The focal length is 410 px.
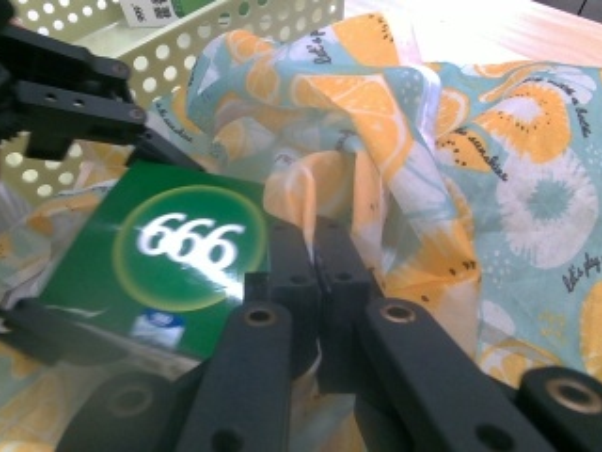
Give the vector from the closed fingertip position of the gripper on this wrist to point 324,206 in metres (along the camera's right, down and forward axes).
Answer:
(0.008, -0.012, 0.010)

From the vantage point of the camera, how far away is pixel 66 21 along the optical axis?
36.4 cm

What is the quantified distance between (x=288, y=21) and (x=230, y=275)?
0.749 ft

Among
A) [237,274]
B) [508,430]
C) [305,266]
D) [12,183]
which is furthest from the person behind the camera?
[12,183]

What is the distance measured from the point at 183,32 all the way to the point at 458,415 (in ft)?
0.815

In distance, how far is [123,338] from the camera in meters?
0.120

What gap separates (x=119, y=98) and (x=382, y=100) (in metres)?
0.119

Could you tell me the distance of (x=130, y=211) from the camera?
0.492ft

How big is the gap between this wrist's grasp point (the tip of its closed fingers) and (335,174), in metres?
0.028

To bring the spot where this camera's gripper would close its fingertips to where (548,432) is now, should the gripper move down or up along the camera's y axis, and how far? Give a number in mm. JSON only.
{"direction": "down", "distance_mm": 20}

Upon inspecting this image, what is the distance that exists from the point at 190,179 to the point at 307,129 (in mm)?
51

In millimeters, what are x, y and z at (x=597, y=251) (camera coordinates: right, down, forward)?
(117, 10, 171)

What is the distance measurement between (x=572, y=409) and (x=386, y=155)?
0.254ft

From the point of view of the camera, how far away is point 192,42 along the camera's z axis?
24.5 cm

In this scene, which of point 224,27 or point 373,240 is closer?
point 373,240

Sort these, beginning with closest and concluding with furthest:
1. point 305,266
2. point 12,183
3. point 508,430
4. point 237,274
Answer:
point 508,430 → point 305,266 → point 237,274 → point 12,183

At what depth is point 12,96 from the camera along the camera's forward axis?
14.1 centimetres

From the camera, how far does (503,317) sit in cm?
16.3

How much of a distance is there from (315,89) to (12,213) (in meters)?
0.238

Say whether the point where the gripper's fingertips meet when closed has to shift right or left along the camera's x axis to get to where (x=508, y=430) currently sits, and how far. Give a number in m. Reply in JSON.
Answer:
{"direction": "right", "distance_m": 0.025}

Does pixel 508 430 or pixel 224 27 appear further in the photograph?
pixel 224 27

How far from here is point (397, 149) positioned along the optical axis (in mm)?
120

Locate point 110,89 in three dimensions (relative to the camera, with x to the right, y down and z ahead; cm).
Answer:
(-8.5, -6.1, 17.5)

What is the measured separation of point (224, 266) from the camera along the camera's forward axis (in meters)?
0.121

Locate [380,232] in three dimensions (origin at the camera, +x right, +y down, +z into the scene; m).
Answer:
(0.021, 0.002, 0.114)

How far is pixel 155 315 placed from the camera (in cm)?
12.4

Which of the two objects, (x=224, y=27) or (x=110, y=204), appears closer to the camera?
(x=110, y=204)
